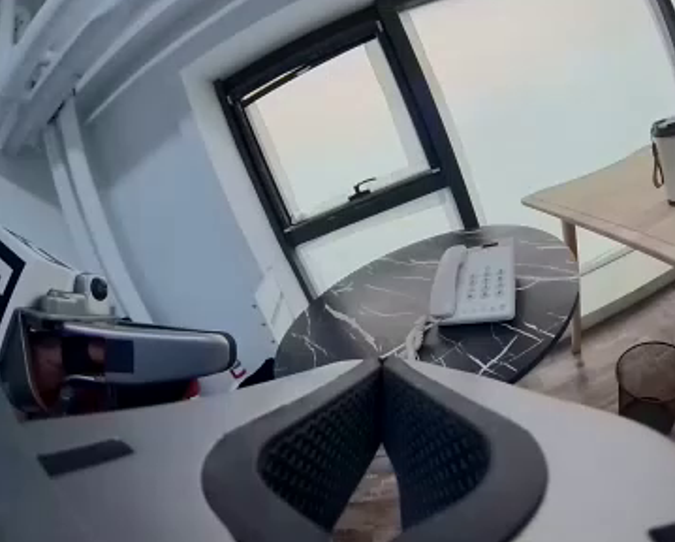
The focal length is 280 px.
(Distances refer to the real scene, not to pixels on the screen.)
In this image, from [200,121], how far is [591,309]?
6.575ft

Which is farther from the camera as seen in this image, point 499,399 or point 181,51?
point 181,51

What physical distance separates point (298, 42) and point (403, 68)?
1.791 feet

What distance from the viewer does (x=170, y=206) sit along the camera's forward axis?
1.27 m

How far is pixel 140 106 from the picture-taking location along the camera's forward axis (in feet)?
3.71

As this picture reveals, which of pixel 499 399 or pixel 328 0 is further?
pixel 328 0

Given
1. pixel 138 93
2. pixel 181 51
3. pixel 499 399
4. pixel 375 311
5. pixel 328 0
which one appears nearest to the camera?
pixel 499 399

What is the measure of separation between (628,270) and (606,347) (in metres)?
0.53

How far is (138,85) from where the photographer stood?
1093 mm

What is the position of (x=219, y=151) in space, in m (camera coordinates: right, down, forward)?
(-0.559, -0.528, 1.214)

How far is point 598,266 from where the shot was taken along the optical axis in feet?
3.98

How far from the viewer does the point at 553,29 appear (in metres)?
0.86

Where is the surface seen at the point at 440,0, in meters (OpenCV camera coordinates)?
(0.463, -1.321, 0.959)

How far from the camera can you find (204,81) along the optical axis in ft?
3.88

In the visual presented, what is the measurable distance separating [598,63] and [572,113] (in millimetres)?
361

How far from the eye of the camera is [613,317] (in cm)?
98.7

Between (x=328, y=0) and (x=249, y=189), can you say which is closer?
(x=328, y=0)

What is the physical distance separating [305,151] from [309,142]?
0.05m

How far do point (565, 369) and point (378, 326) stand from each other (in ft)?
3.12

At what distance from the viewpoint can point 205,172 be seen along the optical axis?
117.1 cm

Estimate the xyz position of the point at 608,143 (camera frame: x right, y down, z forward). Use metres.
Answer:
(1.429, -0.640, 0.998)

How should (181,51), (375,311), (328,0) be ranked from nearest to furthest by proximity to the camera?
(375,311) → (328,0) → (181,51)

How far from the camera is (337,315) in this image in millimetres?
823
